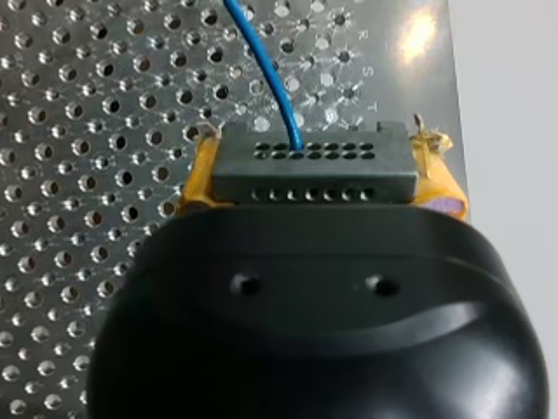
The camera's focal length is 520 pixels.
I'm trying to figure out how much farther back pixel (18, 168) is than pixel (396, 187). Any idea? 17.3 centimeters.
What's the depth of pixel (555, 199) in this frame? 30.8 centimeters.
What's the range from the camera to pixel (32, 91)? 28.9 centimeters.
What is the Euclidean distance between pixel (51, 166) and pixel (32, 91)? 4.1 centimeters.
Pixel (541, 173) to pixel (18, 168), how far? 29.8 centimeters.
For this image, determine the depth of pixel (541, 173). 30.6 centimeters.
How far off is pixel (51, 166) from whoever took this picture? 29.2 centimeters.
Give the depth of pixel (119, 86) relative to the camera. 29.0 centimeters.
